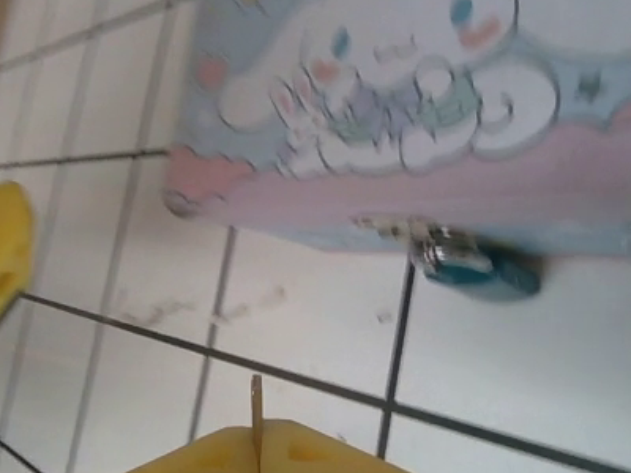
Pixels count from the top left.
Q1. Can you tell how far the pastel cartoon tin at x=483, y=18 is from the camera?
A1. About 0.140 meters.

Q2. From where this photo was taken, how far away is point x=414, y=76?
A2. It's roughly 0.149 meters from the lens.

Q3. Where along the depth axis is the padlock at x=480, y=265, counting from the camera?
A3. I'd say 0.175 meters.

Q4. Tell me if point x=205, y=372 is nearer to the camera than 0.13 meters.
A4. No.

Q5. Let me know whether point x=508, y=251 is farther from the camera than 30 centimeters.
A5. No.

